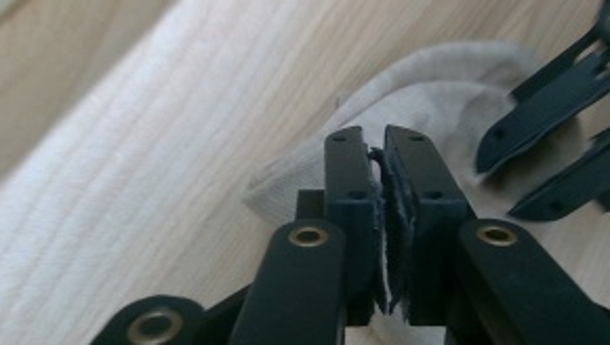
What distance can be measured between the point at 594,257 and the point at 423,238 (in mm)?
127

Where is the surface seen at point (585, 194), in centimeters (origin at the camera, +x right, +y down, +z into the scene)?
(6.7, 0.5, 10.4)

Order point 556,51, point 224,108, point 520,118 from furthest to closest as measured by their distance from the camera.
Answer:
point 556,51
point 224,108
point 520,118

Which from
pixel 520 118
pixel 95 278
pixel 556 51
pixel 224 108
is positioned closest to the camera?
pixel 520 118

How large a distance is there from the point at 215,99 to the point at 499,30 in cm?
12.2

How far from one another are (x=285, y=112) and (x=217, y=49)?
0.036m

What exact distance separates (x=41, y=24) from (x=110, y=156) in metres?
0.058

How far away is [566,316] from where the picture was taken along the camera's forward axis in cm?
5.2

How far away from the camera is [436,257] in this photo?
0.245 ft

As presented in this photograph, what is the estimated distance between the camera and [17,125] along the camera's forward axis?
16.0 cm

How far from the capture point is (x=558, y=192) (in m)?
0.106

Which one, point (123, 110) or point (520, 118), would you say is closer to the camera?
point (520, 118)

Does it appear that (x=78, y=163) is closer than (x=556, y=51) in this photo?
Yes

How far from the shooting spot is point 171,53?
173 millimetres

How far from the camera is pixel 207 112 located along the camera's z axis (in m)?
0.167

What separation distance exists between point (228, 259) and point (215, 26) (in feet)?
0.292

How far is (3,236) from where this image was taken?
150 millimetres

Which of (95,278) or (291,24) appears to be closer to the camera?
(95,278)

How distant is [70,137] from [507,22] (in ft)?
0.584

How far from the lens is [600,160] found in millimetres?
101

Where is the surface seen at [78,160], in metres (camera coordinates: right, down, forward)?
(-0.075, -0.004, 0.158)

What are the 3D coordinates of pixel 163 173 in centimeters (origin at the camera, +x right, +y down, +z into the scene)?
(-4.8, 0.0, 15.9)

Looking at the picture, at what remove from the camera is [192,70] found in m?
0.171
